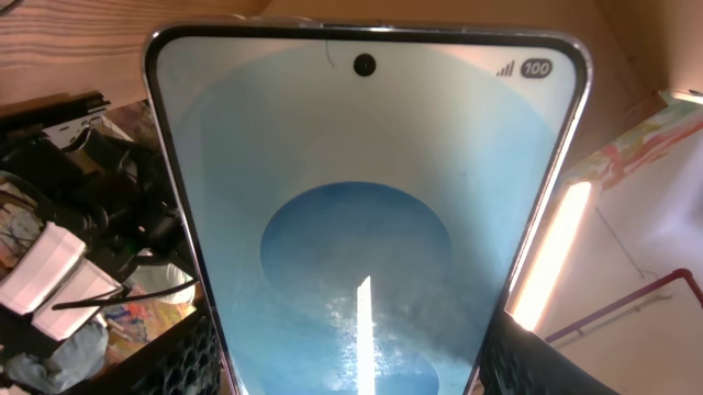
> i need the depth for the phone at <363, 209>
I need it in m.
Close to 0.068 m.
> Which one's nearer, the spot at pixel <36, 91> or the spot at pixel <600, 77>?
That's the spot at pixel <36, 91>.
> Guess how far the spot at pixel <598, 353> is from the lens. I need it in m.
I'd say 2.214 m.
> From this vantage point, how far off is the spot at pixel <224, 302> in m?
It's roughly 0.081 m from the lens.
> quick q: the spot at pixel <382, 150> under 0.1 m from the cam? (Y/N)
Y.
